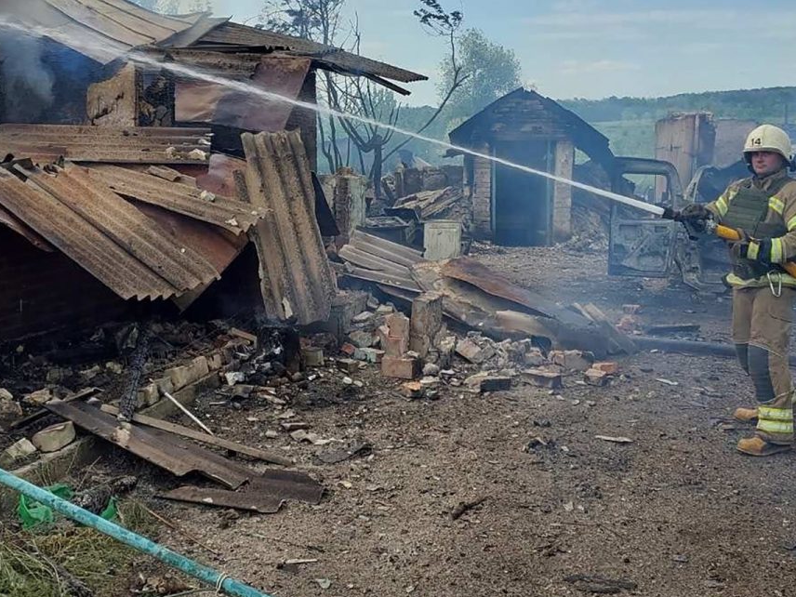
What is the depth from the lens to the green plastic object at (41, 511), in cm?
425.0
